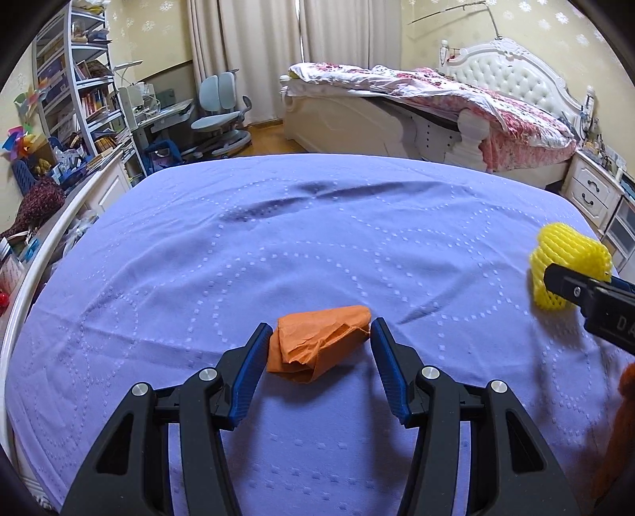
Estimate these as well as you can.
the surface at (277, 434) ↔ the surface at (305, 271) distance: 4.2 inches
closer to camera (the surface at (218, 122) vs the surface at (370, 221)): the surface at (370, 221)
farther from viewpoint the surface at (251, 68) vs the surface at (385, 132): the surface at (251, 68)
the surface at (139, 143) z-depth: 49.3 inches
camera range to the surface at (305, 271): 6.7 inches
distance camera to the surface at (277, 434): 3.9 inches
